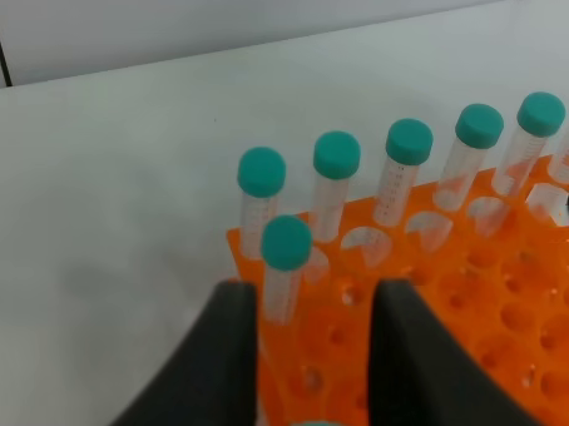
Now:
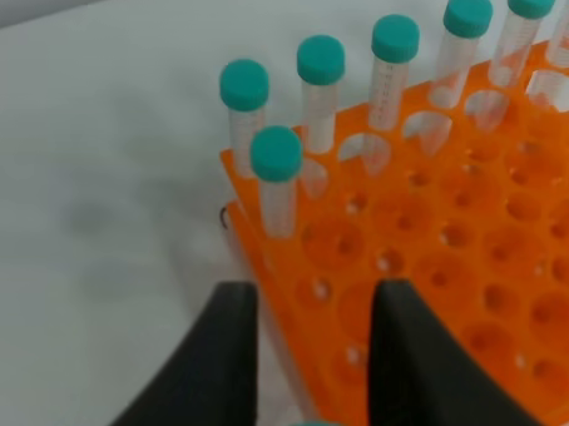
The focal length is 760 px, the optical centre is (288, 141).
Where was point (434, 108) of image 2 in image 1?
[437, 209]
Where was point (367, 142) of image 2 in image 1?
[370, 235]
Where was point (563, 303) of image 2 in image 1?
[548, 418]
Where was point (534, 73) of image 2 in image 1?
[535, 185]
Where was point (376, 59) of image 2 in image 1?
[389, 159]
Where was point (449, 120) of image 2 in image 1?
[450, 222]
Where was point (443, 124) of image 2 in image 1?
[443, 225]
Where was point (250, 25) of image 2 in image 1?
[264, 106]
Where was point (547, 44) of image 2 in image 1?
[550, 160]
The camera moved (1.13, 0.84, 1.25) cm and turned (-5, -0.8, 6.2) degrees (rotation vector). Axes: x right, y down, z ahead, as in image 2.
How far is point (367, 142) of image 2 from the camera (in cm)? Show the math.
Match in image 1: (370, 235)
Lens distortion: small
Corrected for the turn = (370, 235) rotated by (5, 0.8, -6.2) degrees = (386, 159)
Parallax in x = 386 - 367 = 19 px
Pixels from centre = 386 - 288 = 98 px
Depth = (focal length × move right - pixels from centre × move ahead) / parallax = (760 × 1.13 - 98 × 1.25) / 19 = (858.8 - 122.5) / 19 = 736.3 / 19 = 38.8 cm
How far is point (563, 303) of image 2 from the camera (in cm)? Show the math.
Match in image 1: (548, 418)
Lens distortion: small
Corrected for the turn = (548, 418) rotated by (5, 0.8, -6.2) degrees = (577, 317)
Parallax in x = 577 - 563 = 14 px
Pixels from centre = 577 - 288 = 289 px
Depth = (focal length × move right - pixels from centre × move ahead) / parallax = (760 × 1.13 - 289 × 1.25) / 14 = (858.8 - 361.25) / 14 = 497.55 / 14 = 35.5 cm
